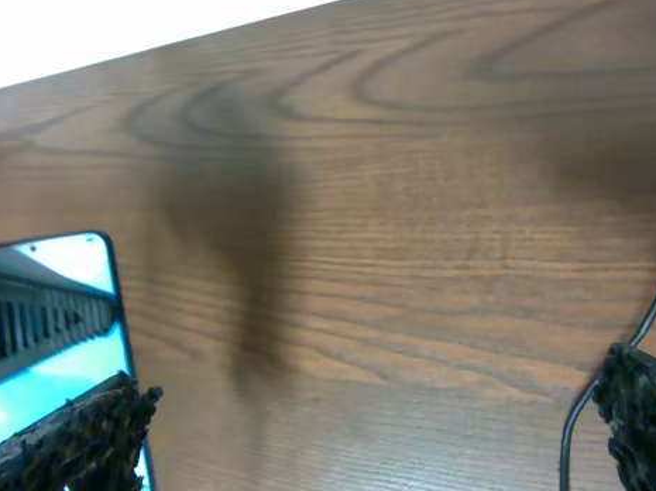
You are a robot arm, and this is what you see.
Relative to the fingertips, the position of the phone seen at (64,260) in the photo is higher.
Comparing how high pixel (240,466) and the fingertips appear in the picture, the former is lower.
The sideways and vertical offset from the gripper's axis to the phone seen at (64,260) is 15.3 cm to the left and 4.1 cm down.
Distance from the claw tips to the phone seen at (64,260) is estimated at 21.2 cm.
